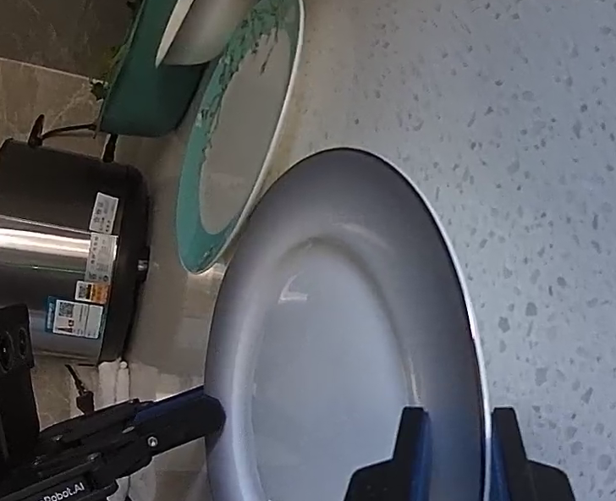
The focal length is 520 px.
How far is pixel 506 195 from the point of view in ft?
0.466

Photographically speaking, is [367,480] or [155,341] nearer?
[367,480]

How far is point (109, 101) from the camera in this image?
50.4 centimetres

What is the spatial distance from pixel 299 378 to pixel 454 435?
0.099 m

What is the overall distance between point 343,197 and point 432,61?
0.062 meters

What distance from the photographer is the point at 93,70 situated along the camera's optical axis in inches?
32.48

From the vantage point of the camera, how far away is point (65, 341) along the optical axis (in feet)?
1.815

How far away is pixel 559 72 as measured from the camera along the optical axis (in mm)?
131

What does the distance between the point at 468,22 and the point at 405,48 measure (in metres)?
0.035

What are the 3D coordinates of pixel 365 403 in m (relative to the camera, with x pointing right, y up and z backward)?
(0.019, -0.052, -0.173)

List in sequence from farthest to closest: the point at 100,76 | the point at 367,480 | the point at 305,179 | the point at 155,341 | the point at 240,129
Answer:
the point at 100,76 → the point at 155,341 → the point at 240,129 → the point at 305,179 → the point at 367,480

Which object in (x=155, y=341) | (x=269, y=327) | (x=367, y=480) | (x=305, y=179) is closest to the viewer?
(x=367, y=480)

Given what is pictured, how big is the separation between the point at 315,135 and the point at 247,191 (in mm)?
71

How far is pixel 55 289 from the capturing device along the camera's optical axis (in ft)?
1.733

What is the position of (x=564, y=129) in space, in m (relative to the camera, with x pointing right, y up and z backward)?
(0.068, 0.035, -0.127)

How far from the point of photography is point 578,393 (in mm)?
109

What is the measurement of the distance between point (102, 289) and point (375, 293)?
1.505ft

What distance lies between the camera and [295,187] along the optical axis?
216 millimetres

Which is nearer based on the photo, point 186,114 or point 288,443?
point 288,443

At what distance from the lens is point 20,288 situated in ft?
1.683

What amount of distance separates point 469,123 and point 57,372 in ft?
2.512

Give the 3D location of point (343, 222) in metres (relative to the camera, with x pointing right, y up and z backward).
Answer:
(0.013, 0.010, -0.189)

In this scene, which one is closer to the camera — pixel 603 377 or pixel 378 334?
pixel 603 377
